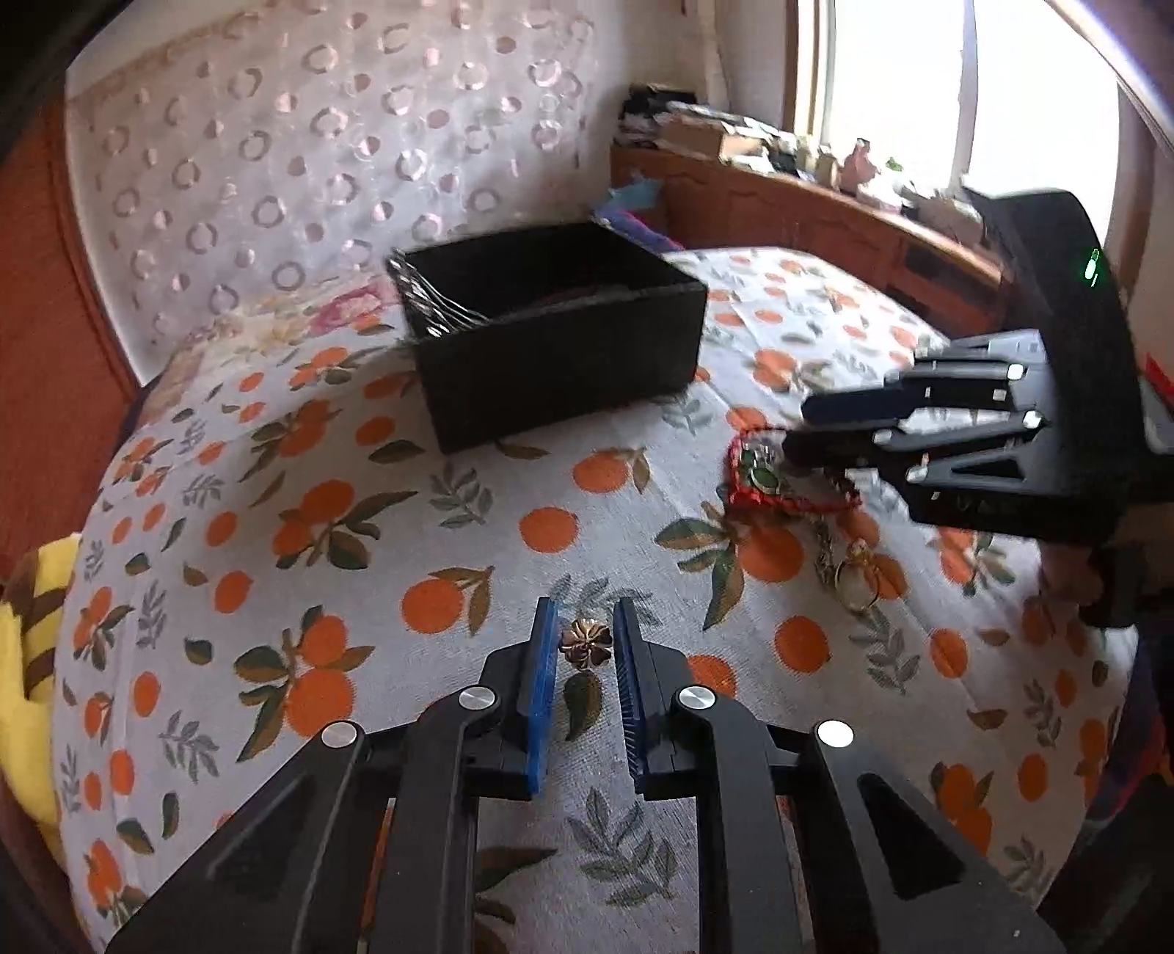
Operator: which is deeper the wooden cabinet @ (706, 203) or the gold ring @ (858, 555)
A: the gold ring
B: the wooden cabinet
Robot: B
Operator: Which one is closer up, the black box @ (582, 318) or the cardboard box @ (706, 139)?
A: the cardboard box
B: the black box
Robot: B
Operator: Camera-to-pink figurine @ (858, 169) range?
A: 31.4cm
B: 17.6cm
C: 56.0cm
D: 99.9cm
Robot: D
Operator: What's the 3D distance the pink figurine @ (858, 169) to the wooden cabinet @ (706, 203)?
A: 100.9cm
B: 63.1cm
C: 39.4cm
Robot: B
